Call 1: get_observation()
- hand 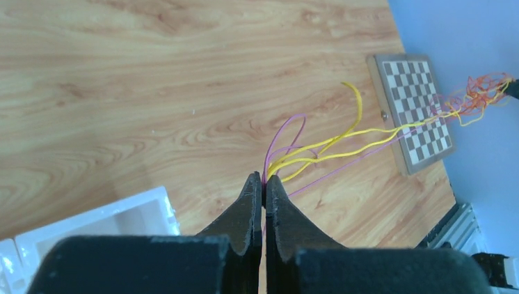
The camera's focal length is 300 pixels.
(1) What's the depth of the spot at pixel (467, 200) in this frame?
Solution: about 88.7 cm
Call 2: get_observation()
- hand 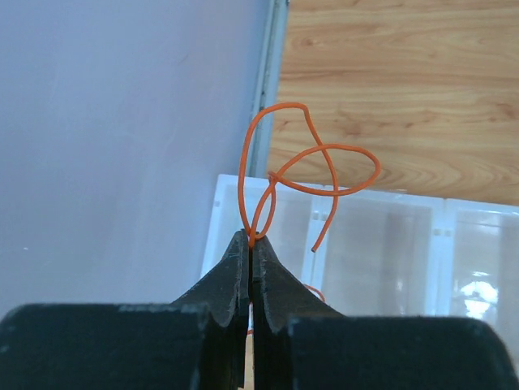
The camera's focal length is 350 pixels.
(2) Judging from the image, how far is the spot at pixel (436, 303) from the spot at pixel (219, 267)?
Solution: about 30.7 cm
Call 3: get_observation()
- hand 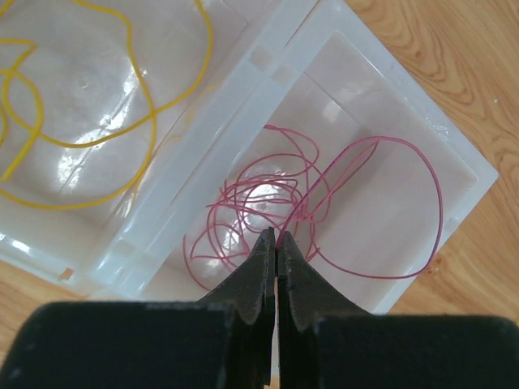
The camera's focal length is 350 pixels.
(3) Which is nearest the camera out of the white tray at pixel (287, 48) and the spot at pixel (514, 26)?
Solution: the white tray at pixel (287, 48)
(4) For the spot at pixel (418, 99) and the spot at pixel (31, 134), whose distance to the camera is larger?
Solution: the spot at pixel (31, 134)
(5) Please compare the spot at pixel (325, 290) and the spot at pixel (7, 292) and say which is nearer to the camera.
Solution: the spot at pixel (325, 290)
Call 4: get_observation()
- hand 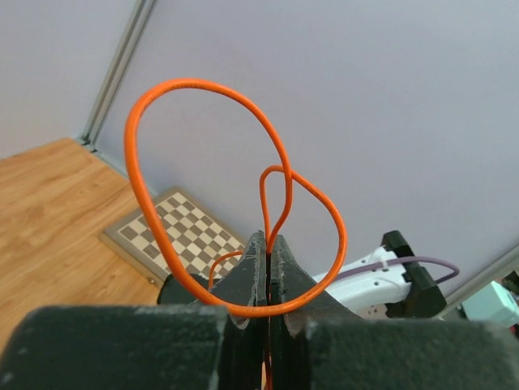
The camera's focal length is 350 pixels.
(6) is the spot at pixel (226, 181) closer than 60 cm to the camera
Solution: no
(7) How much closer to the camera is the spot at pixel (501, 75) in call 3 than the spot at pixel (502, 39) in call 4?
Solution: 41.0 cm
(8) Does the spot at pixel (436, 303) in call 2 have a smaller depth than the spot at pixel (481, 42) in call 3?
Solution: no
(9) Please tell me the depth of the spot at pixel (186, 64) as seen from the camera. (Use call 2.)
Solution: about 31.9 cm
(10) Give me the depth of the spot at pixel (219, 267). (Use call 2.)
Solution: about 10.1 cm
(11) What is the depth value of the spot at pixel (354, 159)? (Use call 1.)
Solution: about 60.7 cm
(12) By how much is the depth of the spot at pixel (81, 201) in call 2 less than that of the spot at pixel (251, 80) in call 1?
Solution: 28.0 cm
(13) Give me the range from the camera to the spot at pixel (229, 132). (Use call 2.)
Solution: about 44.7 cm
